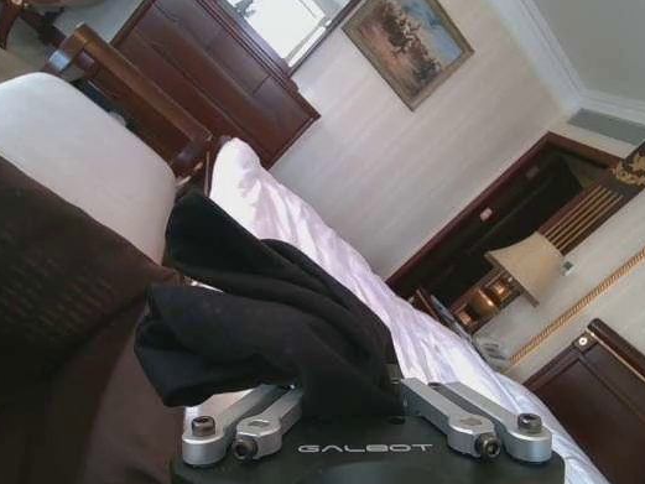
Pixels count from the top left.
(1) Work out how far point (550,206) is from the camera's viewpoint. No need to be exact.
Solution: Around 3.8 m.
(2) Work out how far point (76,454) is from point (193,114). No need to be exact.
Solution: Around 2.7 m.
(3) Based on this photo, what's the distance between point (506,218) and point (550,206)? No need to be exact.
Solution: Around 0.4 m.
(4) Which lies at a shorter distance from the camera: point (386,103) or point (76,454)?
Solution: Point (76,454).
